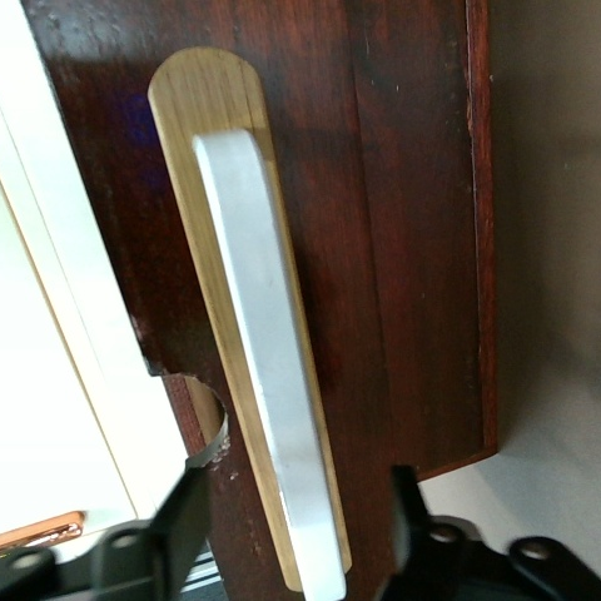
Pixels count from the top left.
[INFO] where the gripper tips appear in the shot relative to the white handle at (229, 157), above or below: below
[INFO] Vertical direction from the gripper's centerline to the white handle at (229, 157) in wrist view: up
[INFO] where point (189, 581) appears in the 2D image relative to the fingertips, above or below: below
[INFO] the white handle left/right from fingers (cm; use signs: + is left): 1.1
